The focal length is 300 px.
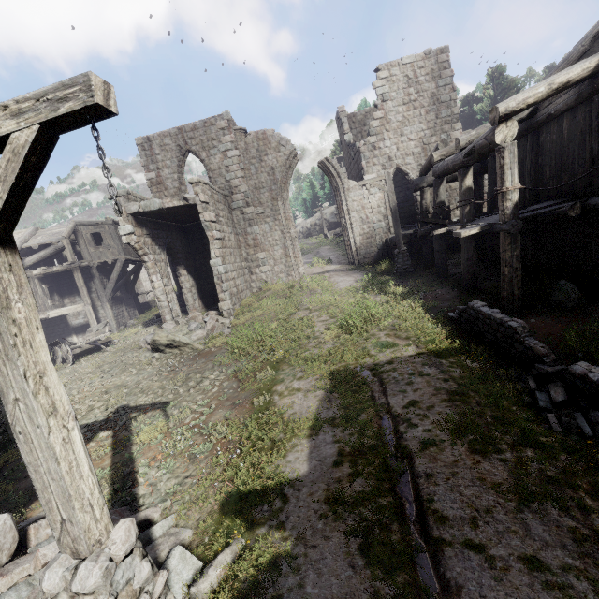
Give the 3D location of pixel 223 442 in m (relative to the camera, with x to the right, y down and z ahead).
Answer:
(-1.43, 2.67, 5.60)

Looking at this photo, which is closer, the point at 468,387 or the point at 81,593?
the point at 81,593

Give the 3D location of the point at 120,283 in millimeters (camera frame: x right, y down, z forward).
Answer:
(-14035, -1283, 23453)

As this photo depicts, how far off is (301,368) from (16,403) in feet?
18.0

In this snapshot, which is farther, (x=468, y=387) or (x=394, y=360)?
(x=394, y=360)

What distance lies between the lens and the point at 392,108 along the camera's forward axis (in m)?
17.7

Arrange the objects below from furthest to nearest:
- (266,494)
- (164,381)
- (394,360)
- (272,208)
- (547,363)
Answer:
(272,208) → (164,381) → (394,360) → (547,363) → (266,494)

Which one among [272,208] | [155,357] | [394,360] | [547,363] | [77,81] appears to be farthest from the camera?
[272,208]

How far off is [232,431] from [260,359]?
10.3 feet

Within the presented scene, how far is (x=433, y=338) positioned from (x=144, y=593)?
6893 mm

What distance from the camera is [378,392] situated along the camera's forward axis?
19.0 feet

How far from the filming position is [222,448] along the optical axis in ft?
17.8

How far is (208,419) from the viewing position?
21.2ft

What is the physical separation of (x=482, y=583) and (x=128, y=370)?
11.5 metres

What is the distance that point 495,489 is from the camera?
132 inches

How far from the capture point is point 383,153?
1805 centimetres

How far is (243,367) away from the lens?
8352mm

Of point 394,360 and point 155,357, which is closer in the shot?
point 394,360

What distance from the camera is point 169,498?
4.59 metres

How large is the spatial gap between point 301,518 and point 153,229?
588 inches

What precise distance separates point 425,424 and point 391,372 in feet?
5.68

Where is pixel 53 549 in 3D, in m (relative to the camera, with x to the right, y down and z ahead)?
(-2.82, 2.87, 3.43)

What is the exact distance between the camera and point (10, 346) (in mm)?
2268
